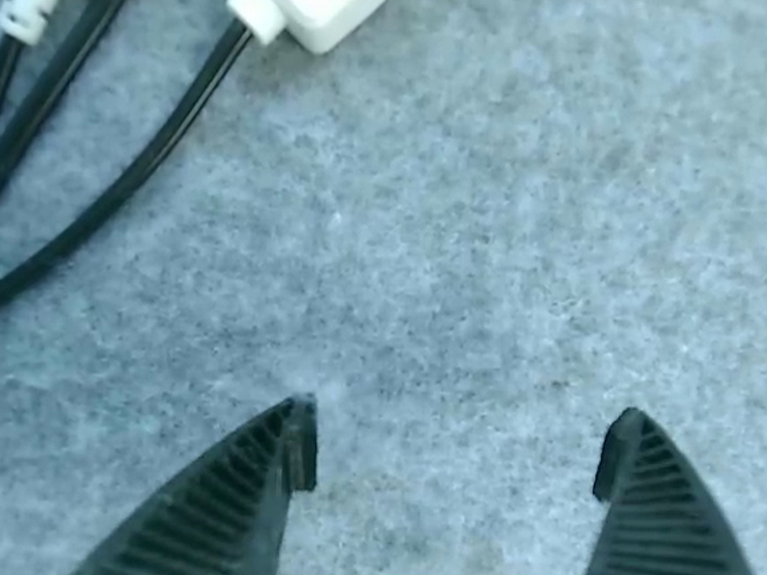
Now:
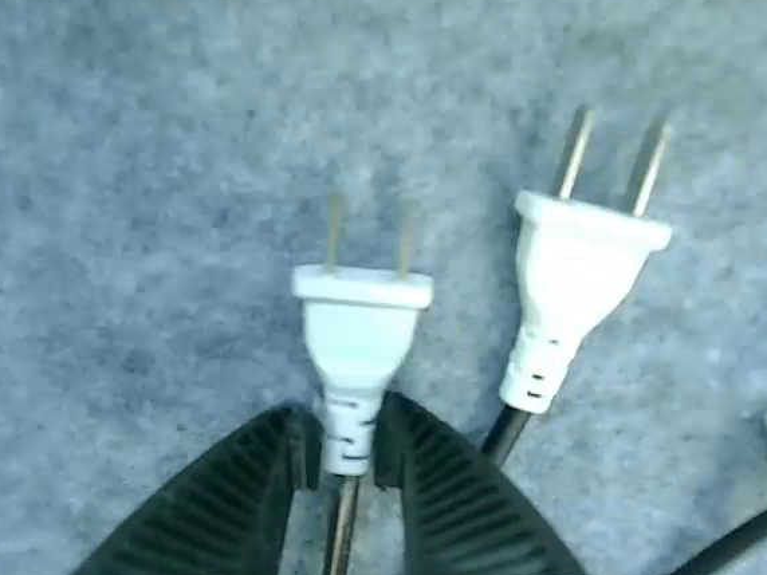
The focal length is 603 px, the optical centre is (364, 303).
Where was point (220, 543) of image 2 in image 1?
on the gripper
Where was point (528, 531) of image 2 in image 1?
on the gripper
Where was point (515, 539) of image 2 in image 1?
on the gripper
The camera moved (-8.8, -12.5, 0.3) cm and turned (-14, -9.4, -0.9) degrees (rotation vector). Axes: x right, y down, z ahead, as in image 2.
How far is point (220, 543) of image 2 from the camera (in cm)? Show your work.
Same point in image 1: it moves with the camera, so can't triangulate
Estimated depth ≈ 8.8 cm
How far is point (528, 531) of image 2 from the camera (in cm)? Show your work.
Same point in image 1: it moves with the camera, so can't triangulate
Estimated depth ≈ 9.0 cm
